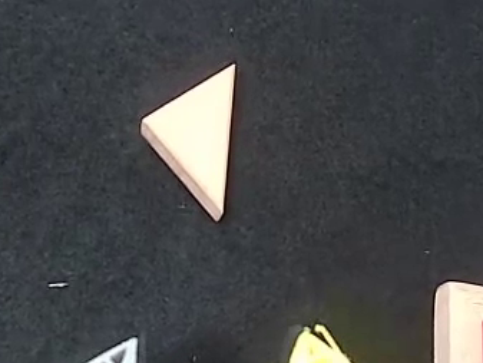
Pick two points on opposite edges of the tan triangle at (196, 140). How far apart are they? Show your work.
Actual span ≈ 2.5 cm
Edge pixels: (142, 136), (230, 143)
Span in the image = √((230 - 142)² + (143 - 136)²) = 88 px
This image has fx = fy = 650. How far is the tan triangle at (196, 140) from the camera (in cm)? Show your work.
Depth = focal length × actual span / span in the image = 650 × 2.5 / 88 = 18.5 cm
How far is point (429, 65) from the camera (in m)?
0.21
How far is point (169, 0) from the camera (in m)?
0.20
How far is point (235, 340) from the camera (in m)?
0.17
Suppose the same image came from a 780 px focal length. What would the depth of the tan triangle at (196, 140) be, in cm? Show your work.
Depth = focal length × actual span / span in the image = 780 × 2.5 / 88 = 22.2 cm
